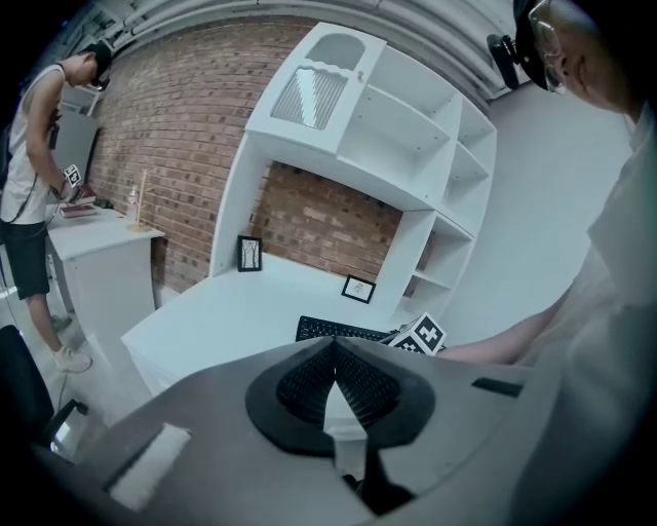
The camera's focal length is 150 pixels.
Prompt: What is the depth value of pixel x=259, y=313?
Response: approximately 41.6 cm

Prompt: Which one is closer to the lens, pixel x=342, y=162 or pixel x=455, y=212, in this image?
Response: pixel x=342, y=162

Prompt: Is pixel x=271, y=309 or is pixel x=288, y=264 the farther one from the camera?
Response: pixel x=288, y=264

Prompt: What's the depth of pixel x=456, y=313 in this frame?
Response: approximately 66.3 cm

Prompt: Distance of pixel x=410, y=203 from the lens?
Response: approximately 57.9 cm

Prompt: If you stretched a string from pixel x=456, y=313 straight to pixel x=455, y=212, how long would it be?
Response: approximately 54.4 cm

